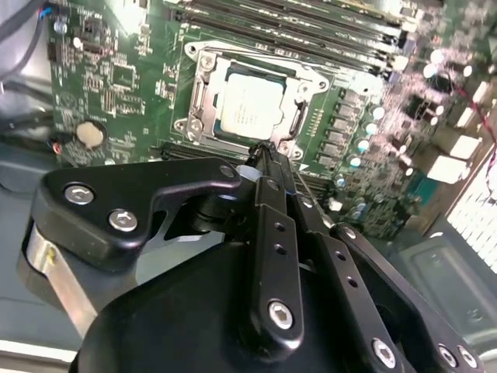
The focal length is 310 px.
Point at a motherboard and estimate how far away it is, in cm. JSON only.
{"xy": [347, 83], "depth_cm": 22.0}
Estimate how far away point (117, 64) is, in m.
0.216
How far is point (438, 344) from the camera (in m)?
0.079
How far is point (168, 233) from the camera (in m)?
0.104
